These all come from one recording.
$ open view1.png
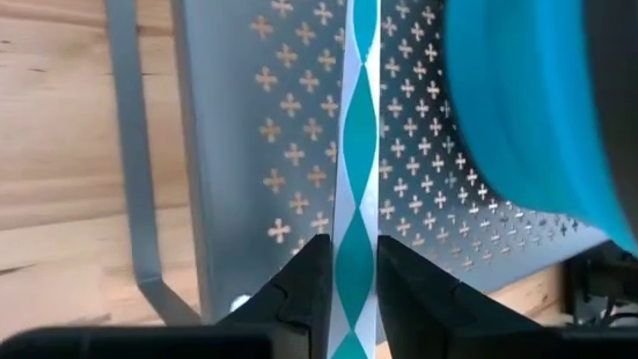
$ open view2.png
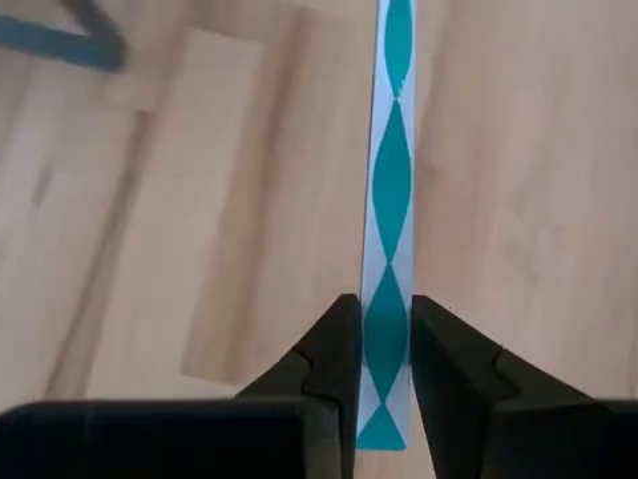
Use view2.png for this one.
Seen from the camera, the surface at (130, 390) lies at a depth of 21.2 centimetres.
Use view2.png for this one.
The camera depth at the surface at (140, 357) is 21.4 centimetres.
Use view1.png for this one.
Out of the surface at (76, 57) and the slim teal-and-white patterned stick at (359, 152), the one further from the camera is the surface at (76, 57).
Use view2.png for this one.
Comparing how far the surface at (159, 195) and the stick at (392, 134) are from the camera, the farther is the surface at (159, 195).
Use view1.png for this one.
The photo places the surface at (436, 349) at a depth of 6.2 centimetres.
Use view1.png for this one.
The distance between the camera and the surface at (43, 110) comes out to 20.8 centimetres.
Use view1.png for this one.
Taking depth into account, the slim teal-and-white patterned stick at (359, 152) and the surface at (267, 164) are 3.2 centimetres apart.
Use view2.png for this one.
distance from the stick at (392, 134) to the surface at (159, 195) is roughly 15.8 centimetres
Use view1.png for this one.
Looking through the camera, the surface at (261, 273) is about 11.5 centimetres away.
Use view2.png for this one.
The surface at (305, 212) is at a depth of 22.2 centimetres.
